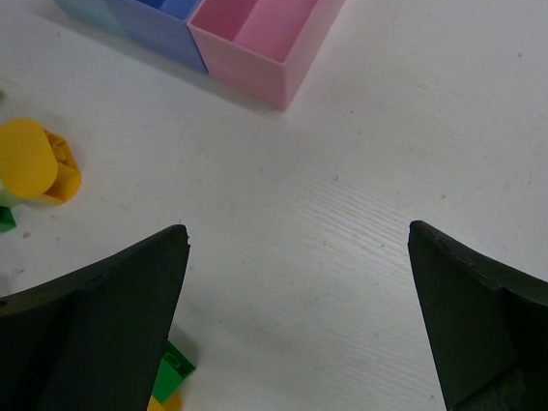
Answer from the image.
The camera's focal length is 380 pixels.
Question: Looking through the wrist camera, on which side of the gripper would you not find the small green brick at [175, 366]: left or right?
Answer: right

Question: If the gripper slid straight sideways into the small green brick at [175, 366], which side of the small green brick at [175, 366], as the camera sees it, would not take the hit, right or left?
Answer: left

